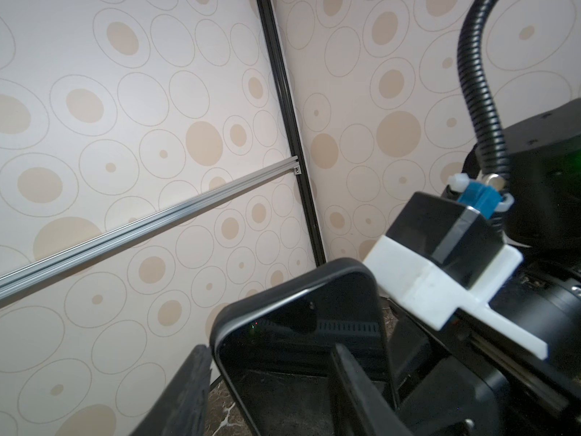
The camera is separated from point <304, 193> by 876 mm.
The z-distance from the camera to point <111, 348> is 477 mm.
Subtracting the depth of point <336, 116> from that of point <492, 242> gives -625 mm.
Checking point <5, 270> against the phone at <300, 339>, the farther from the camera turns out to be point <5, 270>.
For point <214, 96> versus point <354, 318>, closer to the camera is point <354, 318>.
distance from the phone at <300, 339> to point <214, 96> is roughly 670 mm
